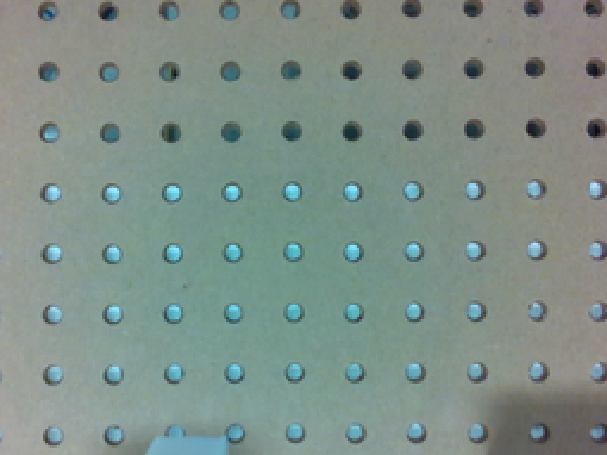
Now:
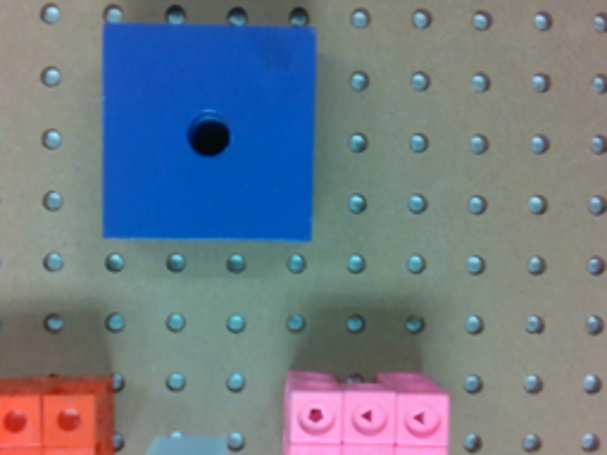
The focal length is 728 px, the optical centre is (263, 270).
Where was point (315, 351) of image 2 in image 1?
out of view
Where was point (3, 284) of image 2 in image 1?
out of view
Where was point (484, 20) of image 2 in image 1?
out of view
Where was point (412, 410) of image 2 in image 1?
out of view
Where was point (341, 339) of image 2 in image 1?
out of view
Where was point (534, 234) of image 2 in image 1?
out of view
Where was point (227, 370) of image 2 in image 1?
out of view
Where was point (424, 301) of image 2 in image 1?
out of view
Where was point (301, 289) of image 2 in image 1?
out of view
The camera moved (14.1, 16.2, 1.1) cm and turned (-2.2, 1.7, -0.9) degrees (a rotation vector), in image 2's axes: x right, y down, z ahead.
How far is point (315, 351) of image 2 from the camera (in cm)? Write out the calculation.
In image 1: out of view, so can't triangulate
Depth by eye ≈ 31.0 cm
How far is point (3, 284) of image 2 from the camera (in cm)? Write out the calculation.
In image 1: out of view, so can't triangulate
Depth by eye ≈ 30.5 cm
